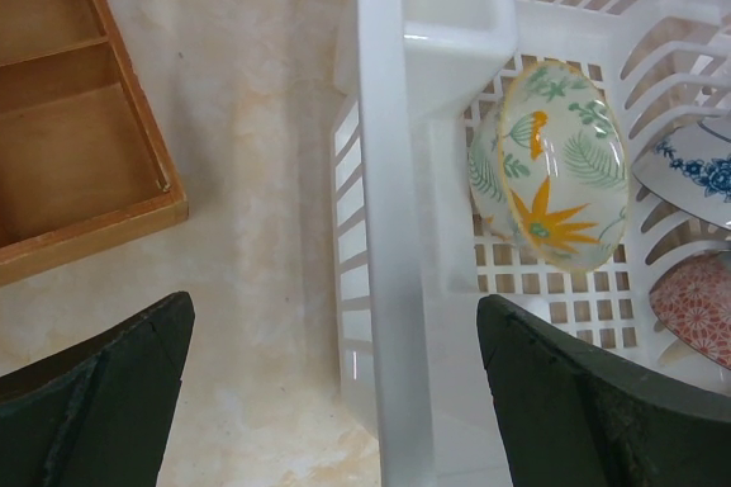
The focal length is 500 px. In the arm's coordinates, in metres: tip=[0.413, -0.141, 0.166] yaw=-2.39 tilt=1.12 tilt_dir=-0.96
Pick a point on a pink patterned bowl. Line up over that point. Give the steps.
Pink patterned bowl: pixel (689, 299)
Where the gripper would land: (268, 332)
Error right in the image: about 0.253 m
Error up in the image: about 0.021 m
Image right, in the arm's axes = (cos(yaw), sin(yaw)) = (cos(-2.39), sin(-2.39)) = (-0.731, -0.683)
Image up, in the arm's axes = (-sin(yaw), cos(yaw)) = (0.683, -0.731)
Move = error right * image right + error up * image up = 0.253 * (-0.731, -0.683) + 0.021 * (0.683, -0.731) = (-0.171, -0.188) m
Goal = tip + move = (0.413, -0.141) + (-0.171, -0.188) = (0.242, -0.329) m
Length of the move = sqrt((-0.171)^2 + (-0.188)^2) = 0.254 m
Lined up before moving (within 0.02 m)? 0.254 >= 0.02, so no
